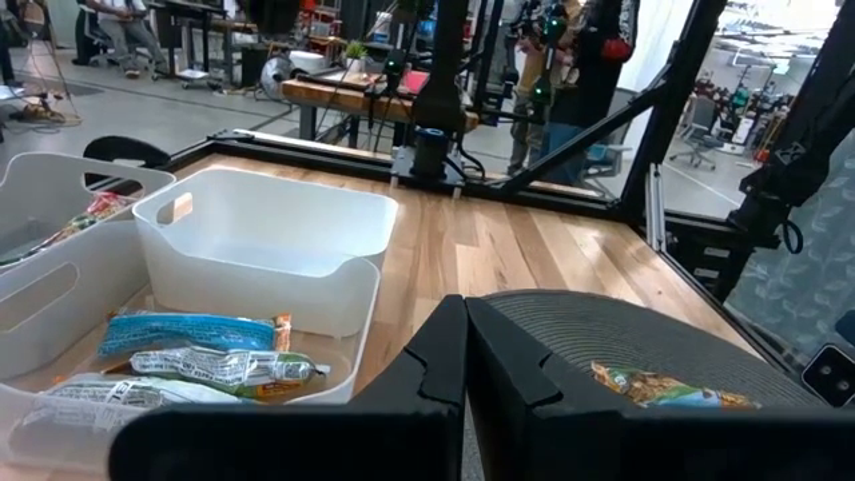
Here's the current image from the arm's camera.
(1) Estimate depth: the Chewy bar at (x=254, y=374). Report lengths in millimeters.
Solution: Maybe 262mm.
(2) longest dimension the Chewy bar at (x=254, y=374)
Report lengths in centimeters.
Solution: 10.4cm.
